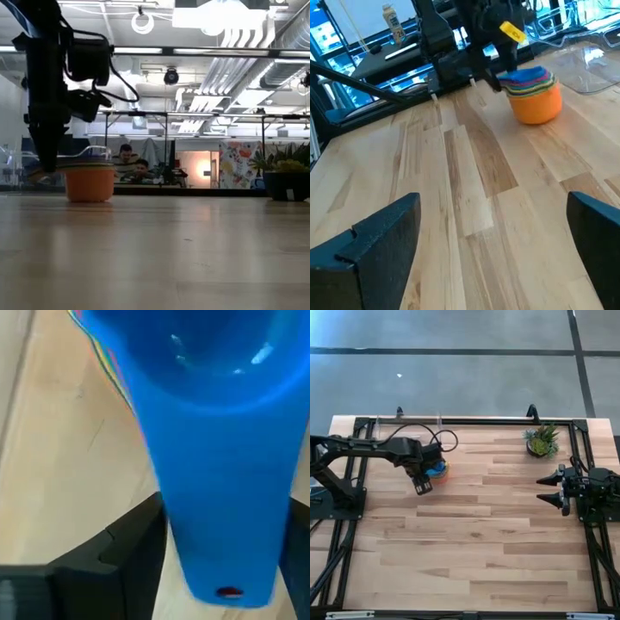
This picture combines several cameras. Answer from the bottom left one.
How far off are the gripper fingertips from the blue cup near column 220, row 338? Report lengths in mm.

60 mm

